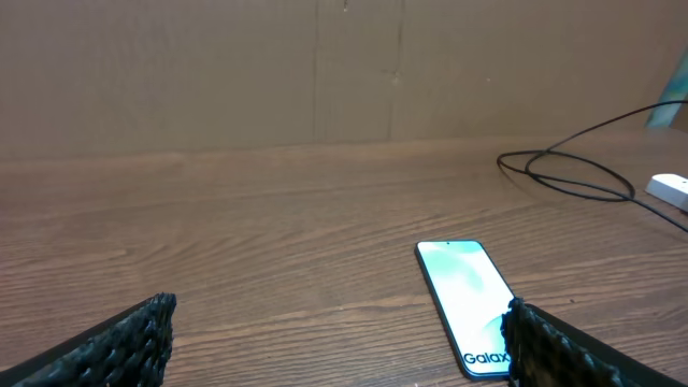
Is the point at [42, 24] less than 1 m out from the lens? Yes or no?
Yes
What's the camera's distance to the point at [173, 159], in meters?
0.547 m from the camera.
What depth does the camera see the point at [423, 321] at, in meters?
The camera is 0.303 m from the point at [423, 321].
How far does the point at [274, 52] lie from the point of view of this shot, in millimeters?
About 547 mm.
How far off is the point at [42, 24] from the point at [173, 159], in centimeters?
Straight line: 23.1 cm.
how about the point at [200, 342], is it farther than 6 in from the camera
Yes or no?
Yes
